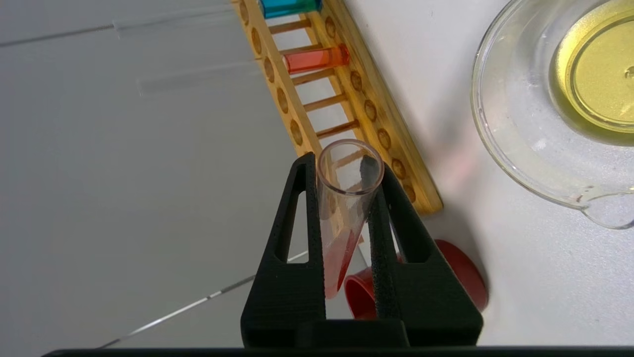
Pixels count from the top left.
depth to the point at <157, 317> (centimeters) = 38.2
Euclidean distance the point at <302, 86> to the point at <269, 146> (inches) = 3.8
